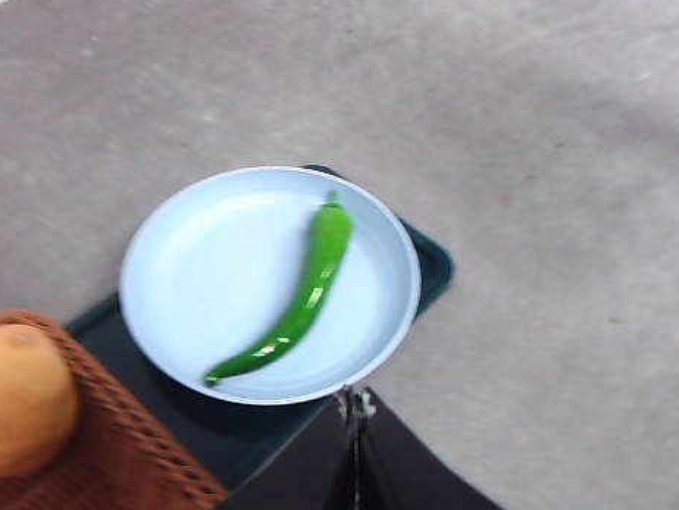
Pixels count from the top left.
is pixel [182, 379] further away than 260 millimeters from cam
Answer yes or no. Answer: Yes
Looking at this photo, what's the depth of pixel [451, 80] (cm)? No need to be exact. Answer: Approx. 65 centimeters
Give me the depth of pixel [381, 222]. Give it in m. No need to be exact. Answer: Approx. 0.51 meters
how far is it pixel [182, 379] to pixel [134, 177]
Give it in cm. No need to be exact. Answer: Approx. 21 centimeters
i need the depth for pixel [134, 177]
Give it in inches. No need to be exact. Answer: Approx. 22 inches
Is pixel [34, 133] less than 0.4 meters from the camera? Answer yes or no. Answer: No
